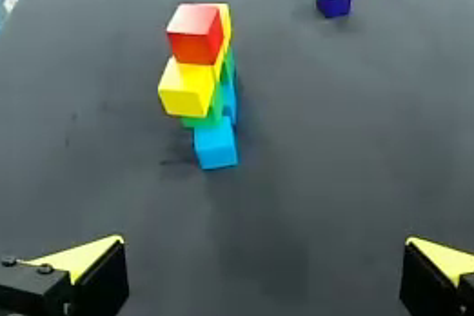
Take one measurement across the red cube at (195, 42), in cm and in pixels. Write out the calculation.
Physical size ≈ 4.2 cm
Edge pixels: (195, 4), (195, 64)
Apparent size = 64 − 4 = 60 px
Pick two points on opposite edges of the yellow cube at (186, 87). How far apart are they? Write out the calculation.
Physical size ≈ 3.6 cm
Edge pixels: (181, 115), (191, 65)
Apparent size = √((191 − 181)² + (115 − 65)²) = 51 px
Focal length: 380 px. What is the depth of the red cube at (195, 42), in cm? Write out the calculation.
Depth = focal length × physical size / apparent size = 380 × 4.2 / 60 = 26.6 cm
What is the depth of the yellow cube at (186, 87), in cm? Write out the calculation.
Depth = focal length × physical size / apparent size = 380 × 3.6 / 51 = 26.8 cm
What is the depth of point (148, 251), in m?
0.272
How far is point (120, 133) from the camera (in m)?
0.342
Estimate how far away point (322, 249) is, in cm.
26.8
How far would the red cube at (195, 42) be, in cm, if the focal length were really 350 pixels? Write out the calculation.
Depth = focal length × physical size / apparent size = 350 × 4.2 / 60 = 24.5 cm
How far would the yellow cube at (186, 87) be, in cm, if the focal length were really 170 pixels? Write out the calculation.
Depth = focal length × physical size / apparent size = 170 × 3.6 / 51 = 12.0 cm
